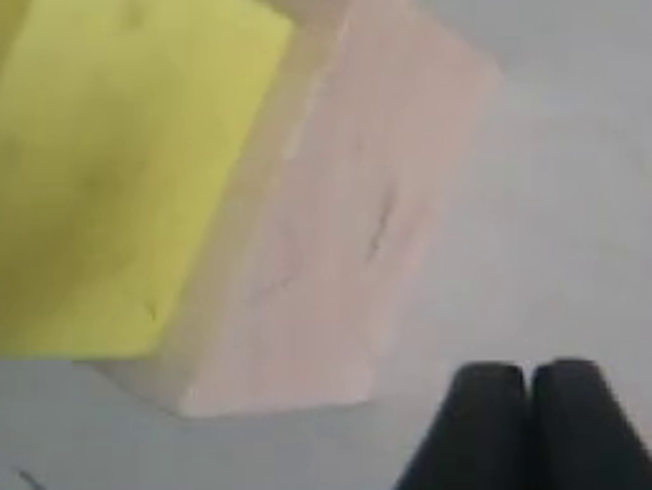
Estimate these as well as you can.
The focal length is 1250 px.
> Along the viewing direction, how far away is the point at (13, 443) in millimeters? Just the number.
323
> what's the gap in depth from the point at (123, 125) to the point at (295, 158)
(in millimeters) Just the number.
29
> How far is the point at (282, 97) from where the picture was taken in millimeters? Just the number.
208
> Between the point at (153, 323) and the point at (437, 387), which is at greater depth?
point at (437, 387)
> At what distance from the camera does the point at (300, 158) appear in millimeters? Just the number.
211
> Using depth, how far is the point at (153, 323) from the point at (13, 443) in millimeters? Just the number.
126
